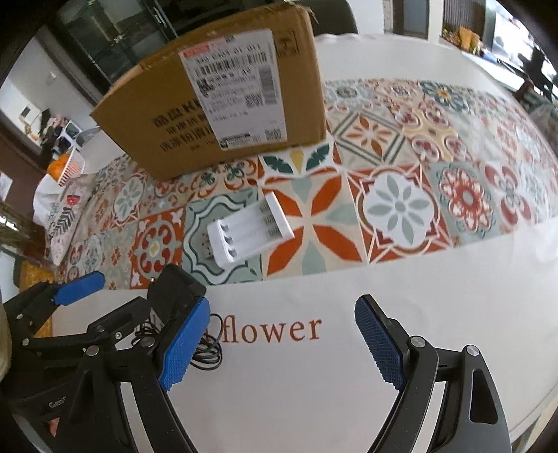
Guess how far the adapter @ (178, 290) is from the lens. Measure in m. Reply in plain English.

The z-distance from the camera to the adapter @ (178, 290) is 0.173 m.

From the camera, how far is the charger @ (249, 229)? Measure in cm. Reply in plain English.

The charger @ (249, 229) sits 19.9 cm from the camera.

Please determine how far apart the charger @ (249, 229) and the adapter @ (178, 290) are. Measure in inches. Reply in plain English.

The distance from the charger @ (249, 229) to the adapter @ (178, 290) is 3.4 in.

